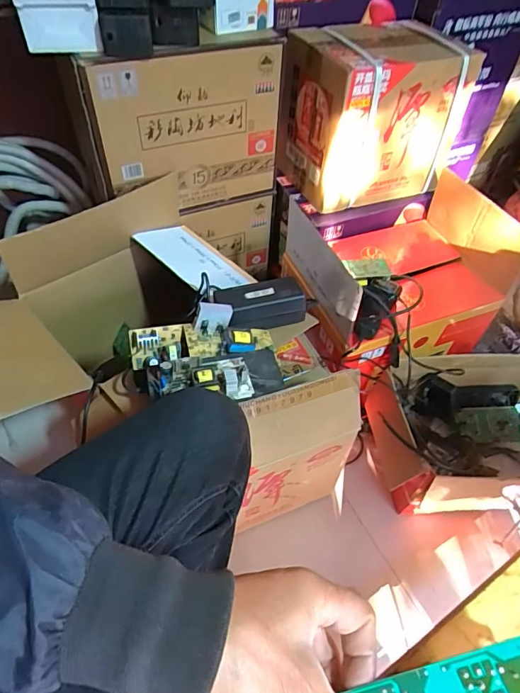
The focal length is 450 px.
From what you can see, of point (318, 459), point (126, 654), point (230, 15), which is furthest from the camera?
point (230, 15)

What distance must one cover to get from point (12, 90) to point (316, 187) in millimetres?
707

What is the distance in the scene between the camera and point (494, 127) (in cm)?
131.9

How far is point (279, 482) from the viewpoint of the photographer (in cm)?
72.1

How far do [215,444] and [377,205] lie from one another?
2.515 feet

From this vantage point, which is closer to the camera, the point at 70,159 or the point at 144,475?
the point at 144,475

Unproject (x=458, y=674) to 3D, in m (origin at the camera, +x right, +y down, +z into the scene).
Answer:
(0.111, 0.183, 0.249)

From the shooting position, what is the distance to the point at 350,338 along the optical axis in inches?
31.71

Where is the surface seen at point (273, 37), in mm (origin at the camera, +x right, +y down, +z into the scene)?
(25, -563, 811)

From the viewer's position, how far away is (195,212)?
101.6 centimetres

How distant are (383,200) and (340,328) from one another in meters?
0.396

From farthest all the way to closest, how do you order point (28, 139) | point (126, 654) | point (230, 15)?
point (28, 139) > point (230, 15) > point (126, 654)

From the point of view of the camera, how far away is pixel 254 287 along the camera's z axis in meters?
0.777

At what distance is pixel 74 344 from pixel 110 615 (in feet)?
2.948

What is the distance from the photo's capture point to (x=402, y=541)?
870 millimetres

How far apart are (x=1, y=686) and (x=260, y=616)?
0.382ft

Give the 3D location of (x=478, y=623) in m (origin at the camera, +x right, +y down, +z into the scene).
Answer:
(0.148, 0.188, 0.302)

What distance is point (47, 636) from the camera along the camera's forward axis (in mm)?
194

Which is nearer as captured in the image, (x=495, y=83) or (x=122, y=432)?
(x=122, y=432)

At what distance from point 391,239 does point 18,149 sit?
0.944 metres

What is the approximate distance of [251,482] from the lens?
0.682 meters

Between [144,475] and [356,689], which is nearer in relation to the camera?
[356,689]

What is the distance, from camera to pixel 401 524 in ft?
2.933
